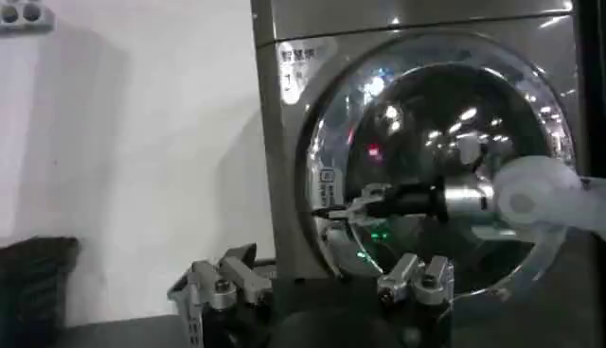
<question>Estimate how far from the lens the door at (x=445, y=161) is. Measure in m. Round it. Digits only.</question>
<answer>0.64</answer>
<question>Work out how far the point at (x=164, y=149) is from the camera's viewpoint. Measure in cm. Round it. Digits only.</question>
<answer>139</answer>
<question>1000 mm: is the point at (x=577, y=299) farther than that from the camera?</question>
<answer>No.</answer>
